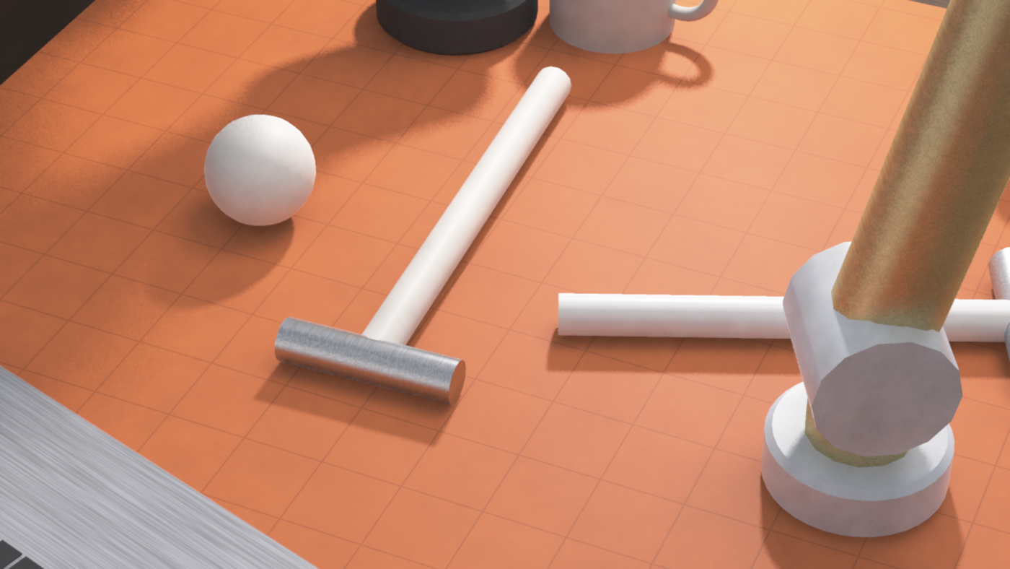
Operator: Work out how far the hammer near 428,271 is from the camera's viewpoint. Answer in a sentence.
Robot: Relative to the camera, the hammer near 428,271 sits at a depth of 4.5 feet.
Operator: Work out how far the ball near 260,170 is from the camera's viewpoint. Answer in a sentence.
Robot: Relative to the camera, the ball near 260,170 sits at a depth of 4.5 feet.
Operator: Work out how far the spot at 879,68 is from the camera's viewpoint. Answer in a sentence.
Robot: Relative to the camera, the spot at 879,68 sits at a depth of 5.2 feet.
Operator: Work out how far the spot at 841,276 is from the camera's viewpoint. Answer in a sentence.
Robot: Relative to the camera, the spot at 841,276 sits at a depth of 3.8 feet.
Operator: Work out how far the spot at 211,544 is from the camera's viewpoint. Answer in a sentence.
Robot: Relative to the camera, the spot at 211,544 sits at a depth of 3.9 feet.
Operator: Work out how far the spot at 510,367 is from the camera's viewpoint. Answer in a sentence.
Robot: Relative to the camera, the spot at 510,367 sits at a depth of 4.3 feet.
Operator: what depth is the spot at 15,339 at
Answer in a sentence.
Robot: The distance between the camera and the spot at 15,339 comes out to 4.4 feet.
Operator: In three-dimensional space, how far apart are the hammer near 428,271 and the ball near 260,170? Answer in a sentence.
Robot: The segment joining the hammer near 428,271 and the ball near 260,170 has a length of 0.4 feet.
